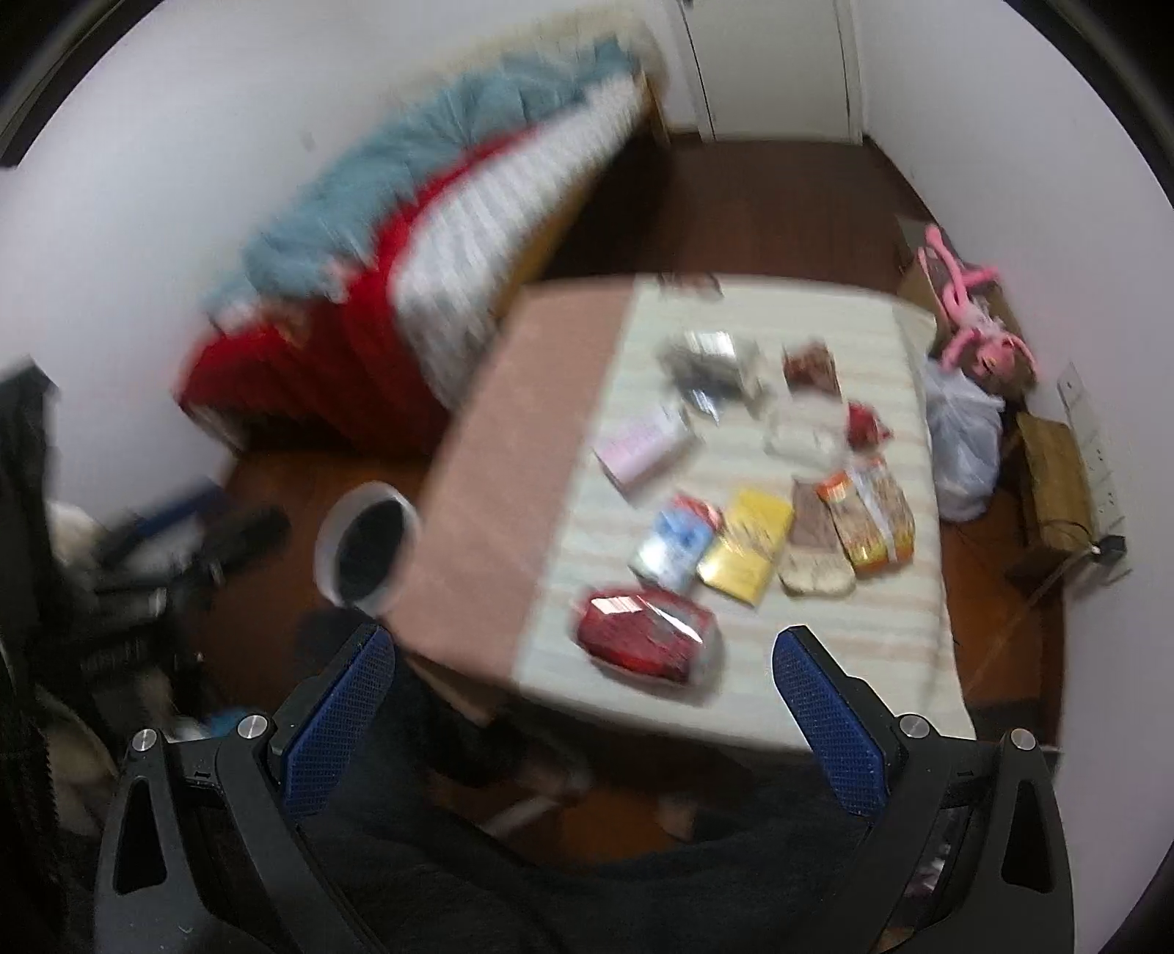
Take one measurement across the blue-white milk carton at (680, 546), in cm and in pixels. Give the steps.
Actual span ≈ 5.5 cm
Edges: (650, 531), (703, 557)
Apparent span = √((703 − 650)² + (557 − 531)²) = 59 px
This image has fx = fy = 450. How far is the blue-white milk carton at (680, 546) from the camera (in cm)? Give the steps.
Depth = focal length × actual span ÷ apparent span = 450 × 5.5 ÷ 59 = 41.9 cm
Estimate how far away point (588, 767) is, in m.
0.716
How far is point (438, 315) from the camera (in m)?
0.756
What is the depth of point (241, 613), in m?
1.219
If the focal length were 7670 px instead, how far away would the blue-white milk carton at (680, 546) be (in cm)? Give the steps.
Depth = focal length × actual span ÷ apparent span = 7670 × 5.5 ÷ 59 = 715.0 cm
